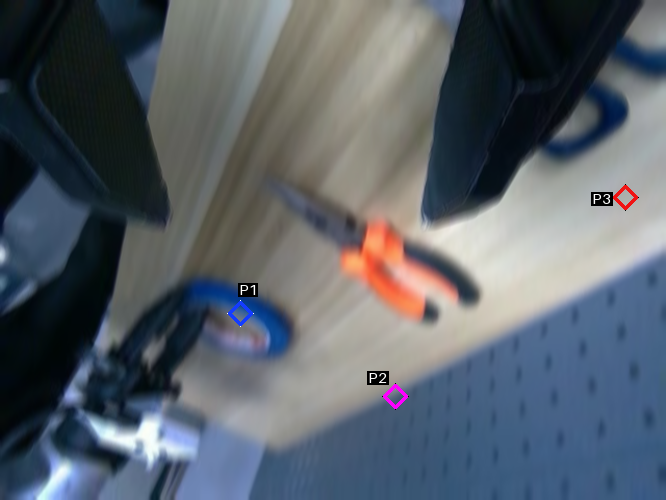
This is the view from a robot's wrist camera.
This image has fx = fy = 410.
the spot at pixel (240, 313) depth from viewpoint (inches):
14
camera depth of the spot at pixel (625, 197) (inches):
8
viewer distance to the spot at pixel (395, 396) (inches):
16
